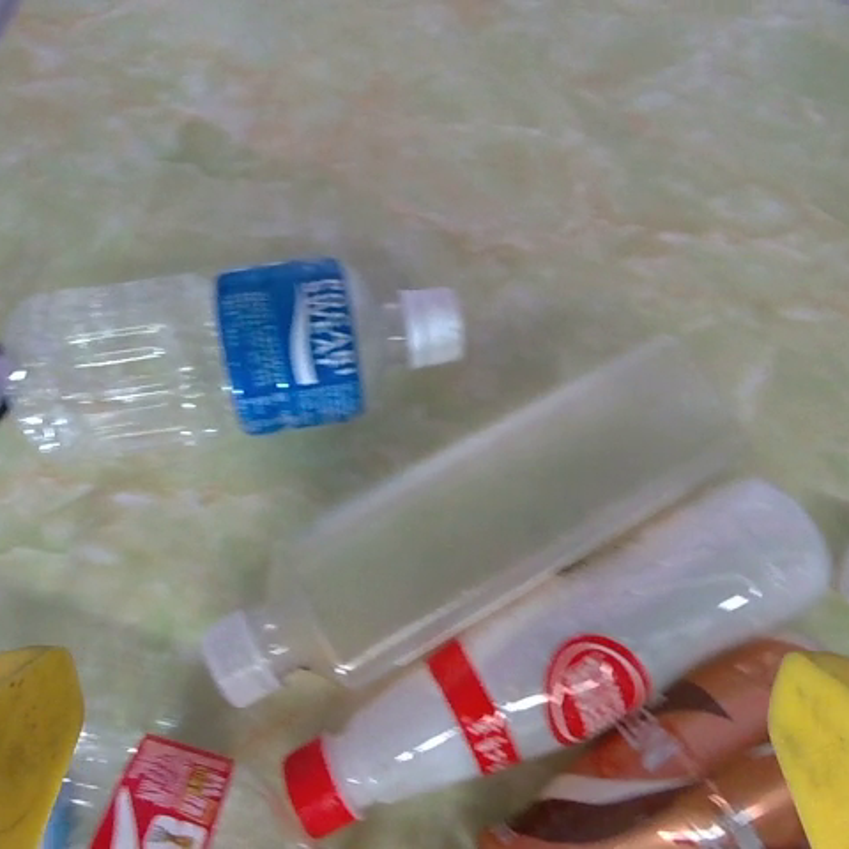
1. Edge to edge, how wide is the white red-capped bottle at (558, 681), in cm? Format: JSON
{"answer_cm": 5.0}
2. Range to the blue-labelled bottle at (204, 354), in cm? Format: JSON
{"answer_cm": 23.8}
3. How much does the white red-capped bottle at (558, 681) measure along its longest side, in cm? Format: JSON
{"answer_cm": 20.3}
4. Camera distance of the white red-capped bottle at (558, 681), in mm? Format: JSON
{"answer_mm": 226}
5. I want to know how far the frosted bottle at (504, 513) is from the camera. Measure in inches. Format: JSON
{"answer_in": 9.5}
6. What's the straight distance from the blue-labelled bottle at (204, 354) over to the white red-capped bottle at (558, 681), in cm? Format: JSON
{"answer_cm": 16.1}
